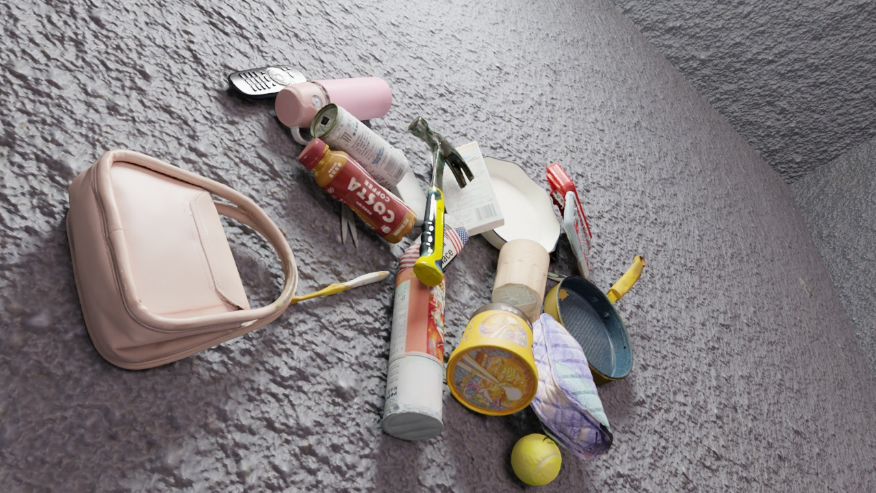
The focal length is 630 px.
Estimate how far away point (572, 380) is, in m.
0.866
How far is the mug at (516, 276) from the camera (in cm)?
101.3
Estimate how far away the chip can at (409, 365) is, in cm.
77.9
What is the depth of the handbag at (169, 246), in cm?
64.0
